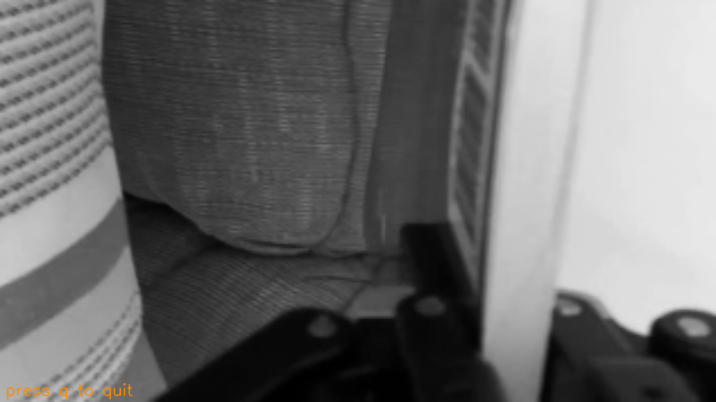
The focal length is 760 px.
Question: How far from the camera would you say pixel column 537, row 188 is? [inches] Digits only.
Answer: 4.4

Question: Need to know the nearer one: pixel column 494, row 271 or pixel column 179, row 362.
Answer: pixel column 494, row 271

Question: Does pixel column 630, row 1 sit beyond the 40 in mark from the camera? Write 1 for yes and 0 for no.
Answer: 0

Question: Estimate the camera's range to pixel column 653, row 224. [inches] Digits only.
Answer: 22.6

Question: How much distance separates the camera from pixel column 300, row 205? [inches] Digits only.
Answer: 19.5

